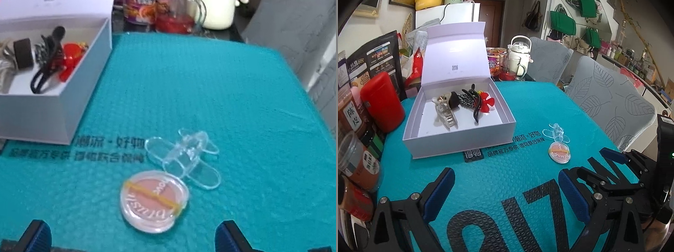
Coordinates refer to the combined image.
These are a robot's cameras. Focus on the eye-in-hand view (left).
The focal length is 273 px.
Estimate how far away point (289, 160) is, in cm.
24.3
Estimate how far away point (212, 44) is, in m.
0.41
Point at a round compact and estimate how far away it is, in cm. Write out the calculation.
Position in the image: (156, 205)
Edge pixels: (124, 181), (177, 218)
Span in the image = √((177 − 124)² + (218 − 181)²) = 65 px
Physical span ≈ 5.1 cm
Depth = focal length × physical span / span in the image = 273 × 5.1 / 65 = 21.4 cm
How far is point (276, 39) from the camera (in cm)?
65.7
